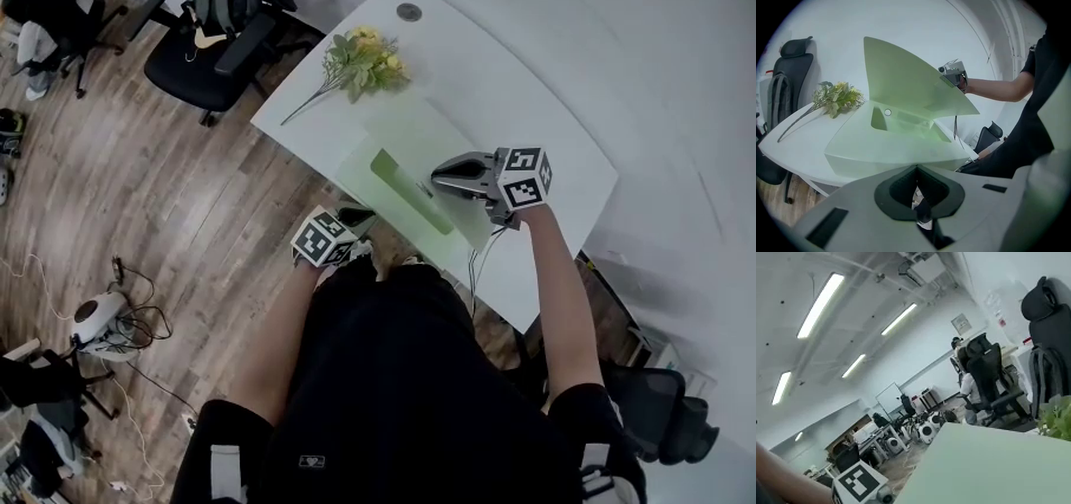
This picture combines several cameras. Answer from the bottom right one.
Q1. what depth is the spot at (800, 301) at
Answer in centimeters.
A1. About 270.6 centimeters.

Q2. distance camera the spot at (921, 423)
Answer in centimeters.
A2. It's about 320.4 centimeters away.

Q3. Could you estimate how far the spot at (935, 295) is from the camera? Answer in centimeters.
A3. Around 515.6 centimeters.

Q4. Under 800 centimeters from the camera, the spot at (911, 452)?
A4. yes

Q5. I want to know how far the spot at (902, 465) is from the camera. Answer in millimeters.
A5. Looks like 2788 millimeters.

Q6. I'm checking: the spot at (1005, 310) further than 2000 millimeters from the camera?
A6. no

